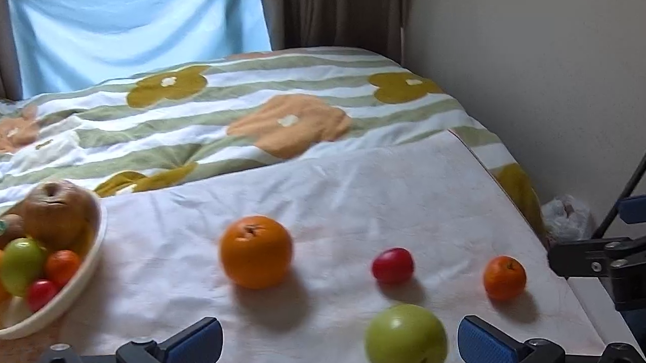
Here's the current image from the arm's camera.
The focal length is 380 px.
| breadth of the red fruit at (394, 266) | 3 centimeters |
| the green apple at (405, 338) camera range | 22 centimeters |
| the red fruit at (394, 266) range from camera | 30 centimeters |
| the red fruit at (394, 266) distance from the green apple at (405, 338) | 9 centimeters |
